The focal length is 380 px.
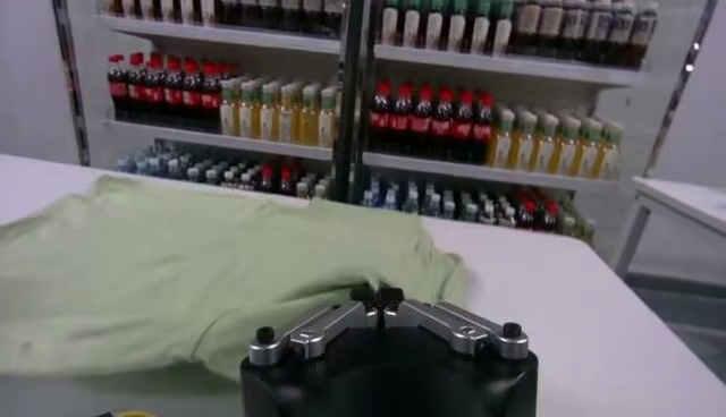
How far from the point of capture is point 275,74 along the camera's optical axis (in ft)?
5.152

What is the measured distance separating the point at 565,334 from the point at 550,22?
1.136 m

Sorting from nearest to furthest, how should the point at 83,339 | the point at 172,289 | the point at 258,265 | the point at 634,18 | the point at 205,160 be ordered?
the point at 83,339 → the point at 172,289 → the point at 258,265 → the point at 634,18 → the point at 205,160

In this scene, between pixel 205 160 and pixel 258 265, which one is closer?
pixel 258 265

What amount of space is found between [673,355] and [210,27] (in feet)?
4.739

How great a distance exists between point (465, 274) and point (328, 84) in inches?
50.50

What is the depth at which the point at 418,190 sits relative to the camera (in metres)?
1.484

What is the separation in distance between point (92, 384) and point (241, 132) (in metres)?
1.200

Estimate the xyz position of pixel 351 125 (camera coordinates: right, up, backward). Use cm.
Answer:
(-5.3, 28.6, -122.6)

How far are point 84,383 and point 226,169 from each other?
134.6 cm

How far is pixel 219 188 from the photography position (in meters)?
0.666

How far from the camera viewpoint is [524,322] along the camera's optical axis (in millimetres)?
402

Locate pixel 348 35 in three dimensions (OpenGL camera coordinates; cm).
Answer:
(-5.6, 53.5, -113.1)

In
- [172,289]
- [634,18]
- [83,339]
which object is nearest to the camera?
[83,339]

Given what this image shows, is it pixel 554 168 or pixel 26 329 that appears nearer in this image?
pixel 26 329

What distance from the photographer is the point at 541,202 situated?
4.546ft

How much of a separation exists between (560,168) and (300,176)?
3.131 ft

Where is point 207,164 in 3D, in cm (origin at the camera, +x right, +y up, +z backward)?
(-65.3, 19.7, -152.8)

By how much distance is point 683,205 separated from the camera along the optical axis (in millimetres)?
924

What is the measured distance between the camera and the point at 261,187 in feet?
4.657

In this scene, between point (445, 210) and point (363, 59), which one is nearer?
point (363, 59)

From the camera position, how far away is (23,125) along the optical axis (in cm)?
211.6

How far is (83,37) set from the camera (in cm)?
166.0
